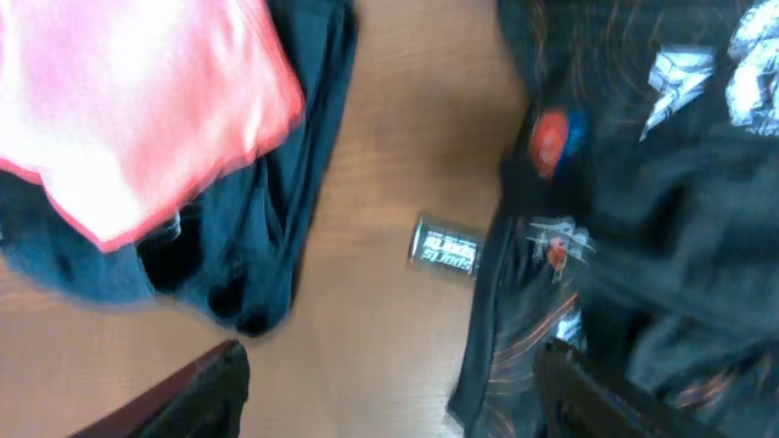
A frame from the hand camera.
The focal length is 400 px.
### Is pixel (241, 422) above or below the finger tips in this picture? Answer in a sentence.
In the picture, pixel (241, 422) is below the finger tips.

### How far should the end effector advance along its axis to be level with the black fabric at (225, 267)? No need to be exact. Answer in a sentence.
In the pointing direction, the distance still to close between the jaws and the black fabric at (225, 267) is 5 inches.

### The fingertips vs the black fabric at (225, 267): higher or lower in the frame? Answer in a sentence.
In the frame, the fingertips appear lower than the black fabric at (225, 267).

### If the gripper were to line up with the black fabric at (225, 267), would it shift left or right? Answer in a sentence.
For alignment with the black fabric at (225, 267), the direction of travel is left.

